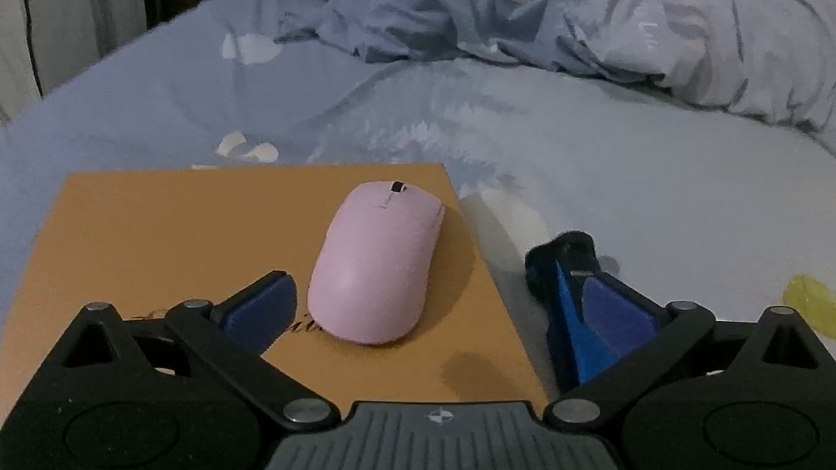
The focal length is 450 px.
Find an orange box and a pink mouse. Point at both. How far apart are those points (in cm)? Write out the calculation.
Orange box: pixel (143, 241), depth ≈ 23.8 cm
Pink mouse: pixel (379, 262), depth ≈ 22.3 cm
Offset across the image ≈ 15.7 cm
Depth offset = 23.8 − 22.3 = 1.5 cm
Straight-line distance = √(offset across the image² + depth offset²) = √(15.7² + 1.5²) = 15.8 cm
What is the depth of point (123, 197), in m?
0.264
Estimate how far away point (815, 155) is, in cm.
52.1
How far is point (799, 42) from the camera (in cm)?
60.3
